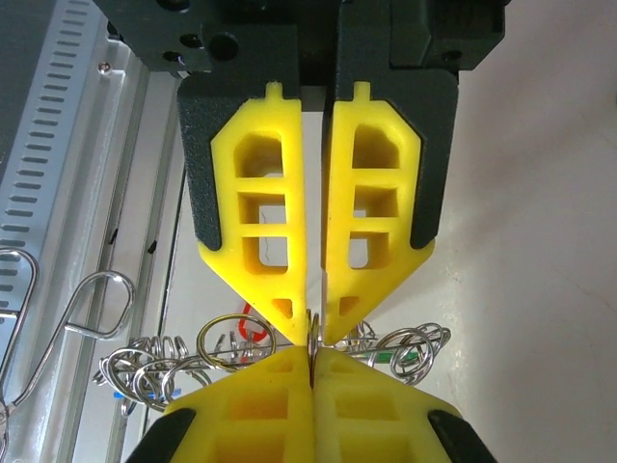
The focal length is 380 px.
1. The spot at pixel (x=532, y=172): more than 60cm from the lens or not? Reply YES or NO.
NO
2. The red tag at (x=253, y=331): more than 10cm from the lens or not? Reply YES or NO.
YES
3. The spot at pixel (x=588, y=378): more than 60cm from the lens or not? Reply YES or NO.
NO
4. The spot at pixel (x=133, y=316): more than 67cm from the lens or not? Reply YES or NO.
NO
5. The spot at pixel (x=303, y=394): more than 20cm from the lens or not? Reply YES or NO.
NO
6. The spot at pixel (x=200, y=301): more than 41cm from the lens or not? Reply YES or NO.
NO
